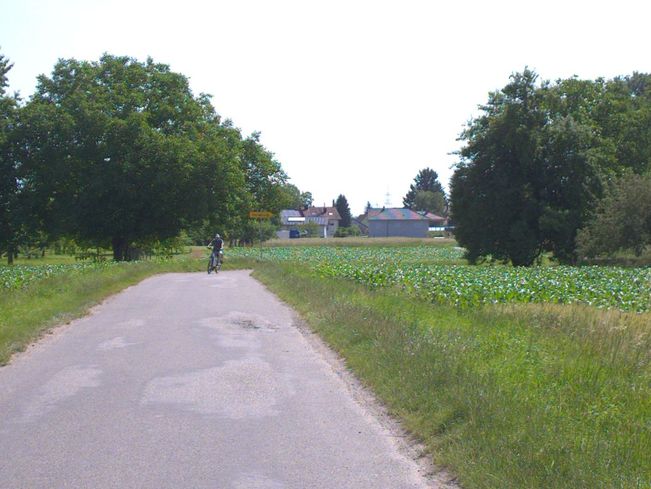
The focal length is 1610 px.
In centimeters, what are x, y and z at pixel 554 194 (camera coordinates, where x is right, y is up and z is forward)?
(1132, 247, 7952)

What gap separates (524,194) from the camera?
3076 inches

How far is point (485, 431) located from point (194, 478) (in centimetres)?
183

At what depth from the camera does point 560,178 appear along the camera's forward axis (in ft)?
261

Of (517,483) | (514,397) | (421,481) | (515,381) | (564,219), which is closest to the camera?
(517,483)

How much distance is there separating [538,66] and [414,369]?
67.3 meters

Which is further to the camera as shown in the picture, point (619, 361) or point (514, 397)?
point (619, 361)

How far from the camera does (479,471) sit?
31.0ft

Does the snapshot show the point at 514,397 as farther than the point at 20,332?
No

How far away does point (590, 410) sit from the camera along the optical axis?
10.7m

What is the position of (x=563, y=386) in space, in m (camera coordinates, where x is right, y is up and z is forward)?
(1.81, -1.08, 12.29)

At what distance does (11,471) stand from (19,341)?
10015mm

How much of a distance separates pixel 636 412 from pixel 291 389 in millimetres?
4941

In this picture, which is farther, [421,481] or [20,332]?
[20,332]

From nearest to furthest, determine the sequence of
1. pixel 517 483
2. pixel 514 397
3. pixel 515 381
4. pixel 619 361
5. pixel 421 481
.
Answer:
1. pixel 517 483
2. pixel 421 481
3. pixel 514 397
4. pixel 515 381
5. pixel 619 361

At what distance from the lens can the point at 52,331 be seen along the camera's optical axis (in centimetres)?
2272

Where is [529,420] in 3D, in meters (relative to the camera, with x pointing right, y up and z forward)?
(1.31, -1.12, 10.32)

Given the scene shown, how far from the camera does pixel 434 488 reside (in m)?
9.34

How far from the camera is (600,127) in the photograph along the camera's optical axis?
79373 mm

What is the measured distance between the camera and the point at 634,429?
33.2 ft

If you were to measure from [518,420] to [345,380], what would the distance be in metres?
5.27

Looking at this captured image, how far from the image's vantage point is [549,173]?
79767 mm

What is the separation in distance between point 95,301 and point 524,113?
166 ft
